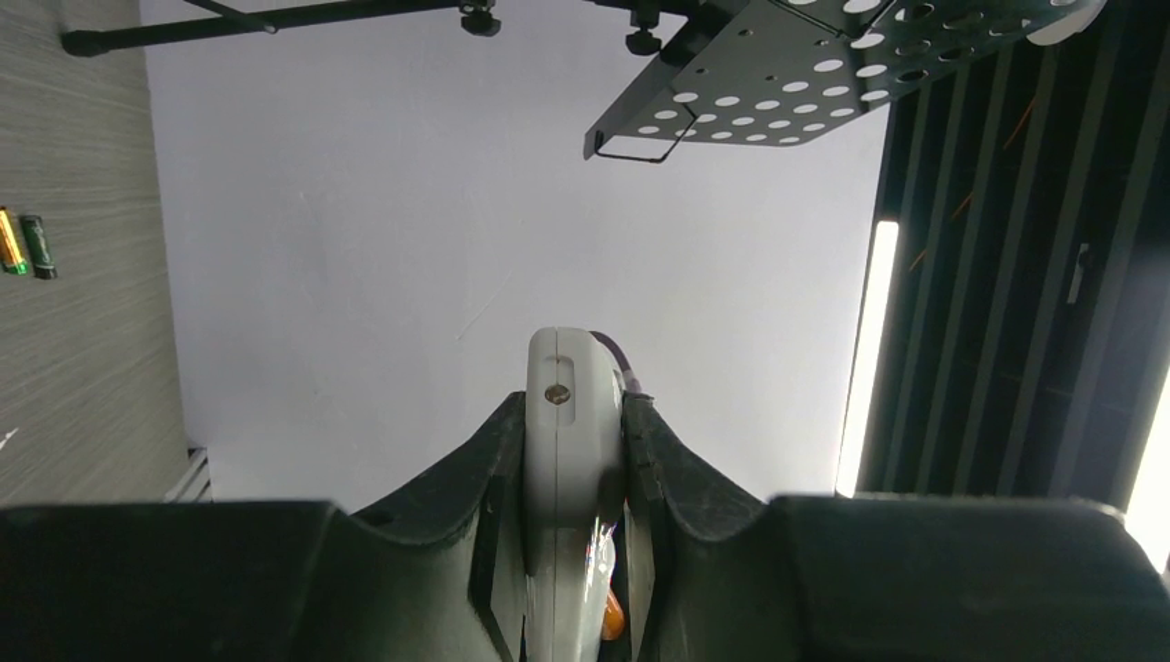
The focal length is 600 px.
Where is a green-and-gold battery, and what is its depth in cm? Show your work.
Location: (31, 221)
Opposite edges: (29, 216), (47, 278)
Span in pixels = √((47 − 29)² + (278 − 216)²) = 65 px
Real span ≈ 4.2 cm
Distance from the camera = focal length × real span ÷ span in pixels = 600 × 4.2 ÷ 65 = 38.8 cm
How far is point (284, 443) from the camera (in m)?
0.73
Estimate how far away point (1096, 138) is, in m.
1.72
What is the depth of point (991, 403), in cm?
204.9
